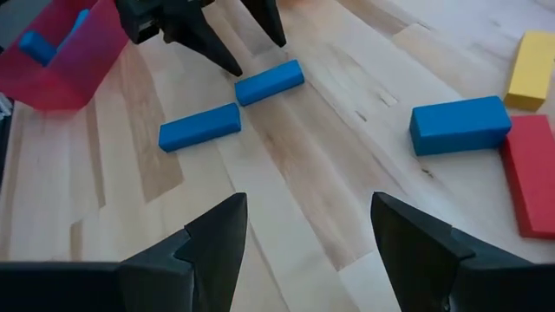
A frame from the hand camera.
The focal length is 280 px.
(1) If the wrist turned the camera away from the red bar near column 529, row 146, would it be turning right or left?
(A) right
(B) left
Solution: B
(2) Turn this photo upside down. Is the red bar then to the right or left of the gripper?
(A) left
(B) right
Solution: A
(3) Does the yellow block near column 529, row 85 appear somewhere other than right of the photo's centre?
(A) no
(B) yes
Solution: A
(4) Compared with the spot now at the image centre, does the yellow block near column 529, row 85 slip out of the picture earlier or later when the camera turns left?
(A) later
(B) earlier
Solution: B
